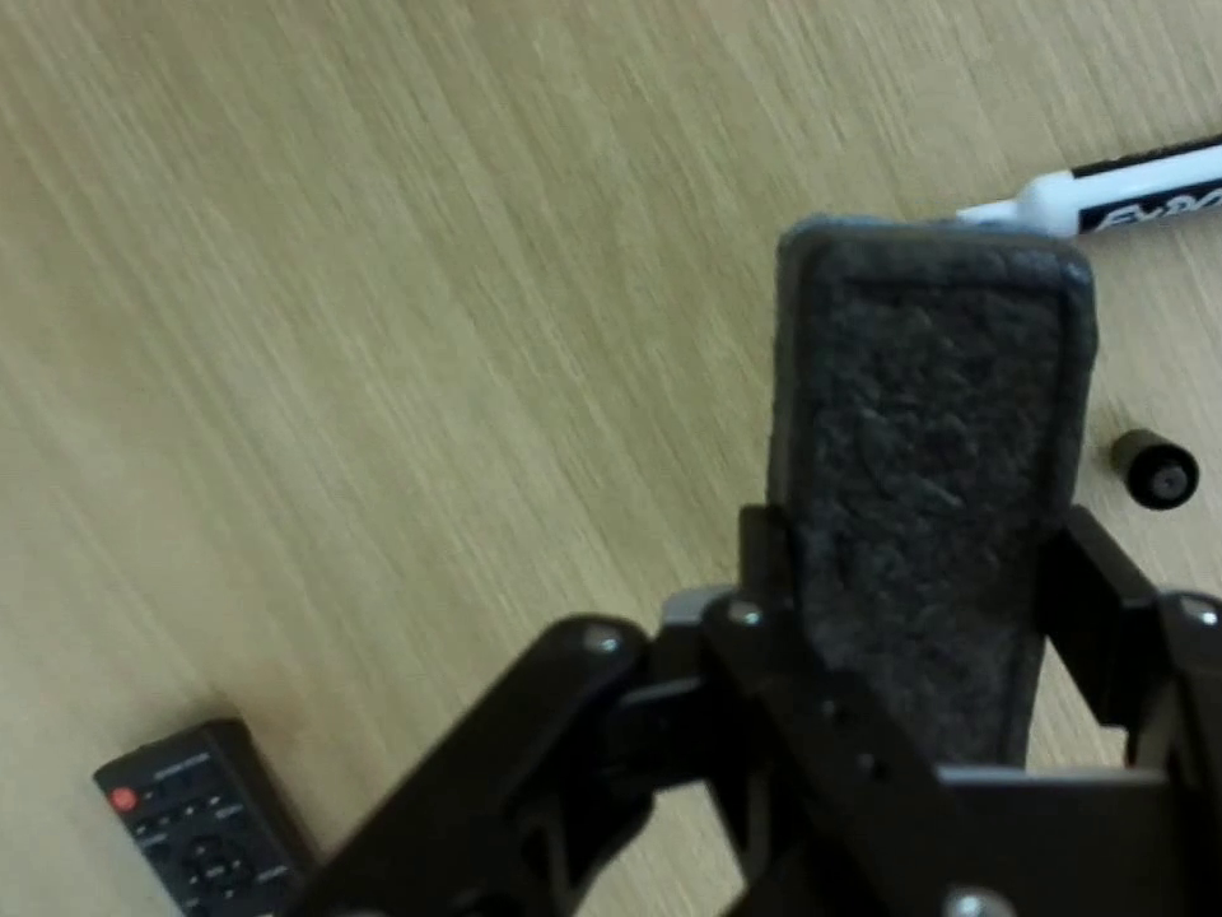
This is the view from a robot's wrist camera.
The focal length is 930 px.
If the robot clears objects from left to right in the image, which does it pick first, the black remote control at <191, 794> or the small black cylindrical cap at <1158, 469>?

the black remote control

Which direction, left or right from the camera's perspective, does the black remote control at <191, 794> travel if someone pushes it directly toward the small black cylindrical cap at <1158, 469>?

right

